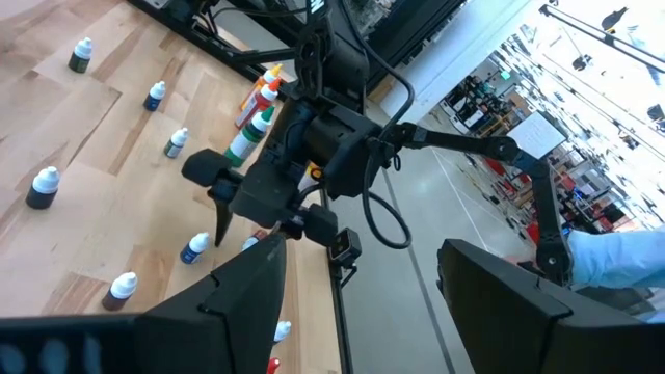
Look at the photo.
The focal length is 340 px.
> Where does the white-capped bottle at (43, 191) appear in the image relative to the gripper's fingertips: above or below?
above
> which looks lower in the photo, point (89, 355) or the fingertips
point (89, 355)
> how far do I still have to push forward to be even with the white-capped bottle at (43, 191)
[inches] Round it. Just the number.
7
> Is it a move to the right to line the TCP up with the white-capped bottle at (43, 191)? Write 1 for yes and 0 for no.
0
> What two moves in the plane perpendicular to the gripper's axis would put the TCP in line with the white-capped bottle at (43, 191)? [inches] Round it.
11 to the left and 2 down
